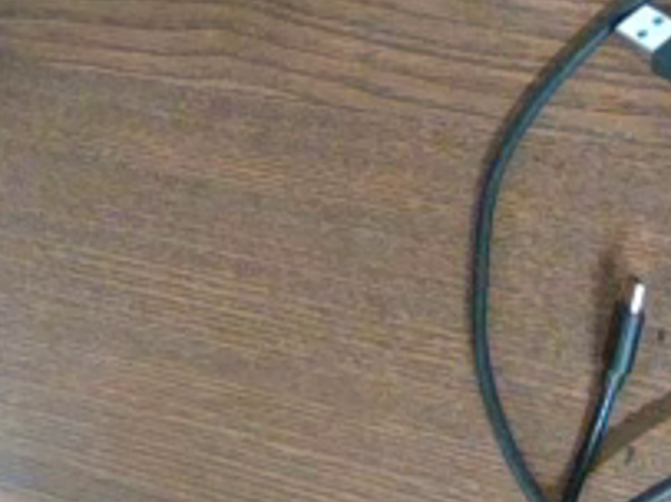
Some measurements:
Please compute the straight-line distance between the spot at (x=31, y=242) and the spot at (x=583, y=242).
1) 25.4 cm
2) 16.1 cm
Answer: 2
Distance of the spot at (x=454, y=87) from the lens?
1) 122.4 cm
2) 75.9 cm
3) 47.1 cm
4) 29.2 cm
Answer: 4
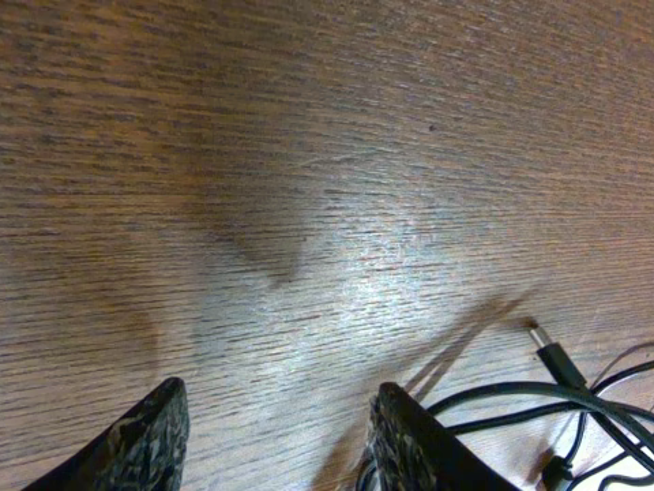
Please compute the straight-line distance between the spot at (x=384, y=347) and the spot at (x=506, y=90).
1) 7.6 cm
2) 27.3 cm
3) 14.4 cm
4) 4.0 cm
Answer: 1
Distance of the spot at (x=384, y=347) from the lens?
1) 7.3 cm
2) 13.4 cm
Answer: 2
